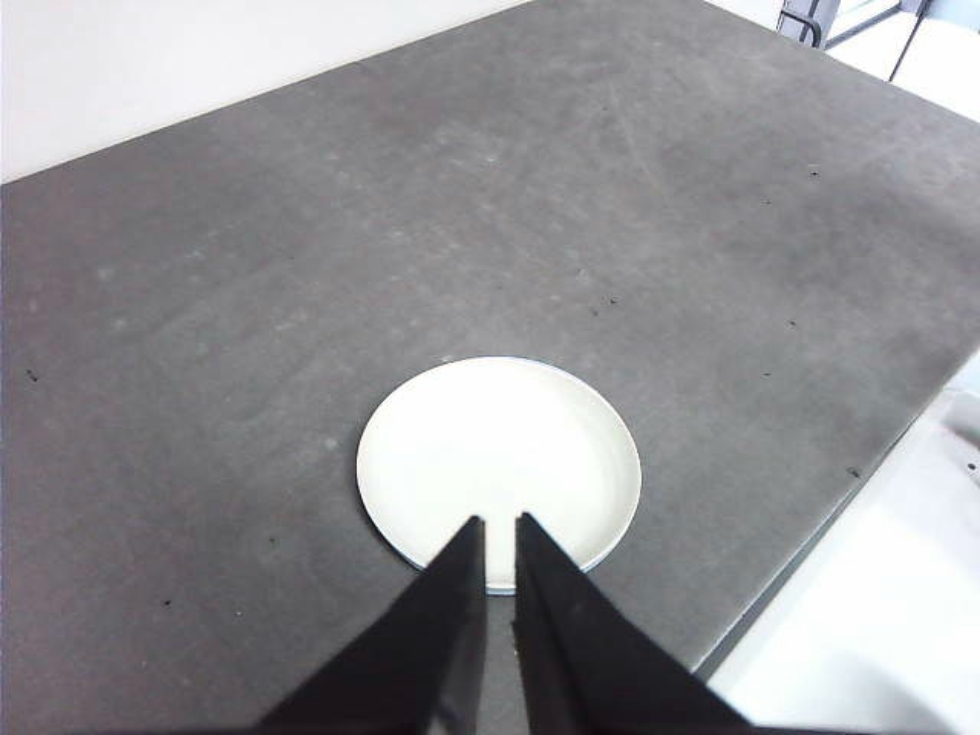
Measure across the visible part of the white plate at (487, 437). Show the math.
Actual size: about 20.3 cm
Edge pixels: (369, 514), (627, 430)
Apparent size = sqrt((627 - 369)^2 + (514 - 430)^2) = 271 px
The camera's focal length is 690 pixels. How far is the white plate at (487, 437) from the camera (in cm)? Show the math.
Distance from the camera = focal length * actual size / apparent size = 690 * 20.3 / 271 = 51.7 cm
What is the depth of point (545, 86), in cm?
89.9
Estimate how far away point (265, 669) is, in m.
0.426
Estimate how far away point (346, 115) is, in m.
0.833
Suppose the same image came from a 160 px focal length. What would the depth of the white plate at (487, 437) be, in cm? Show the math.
Distance from the camera = focal length * actual size / apparent size = 160 * 20.3 / 271 = 12.0 cm
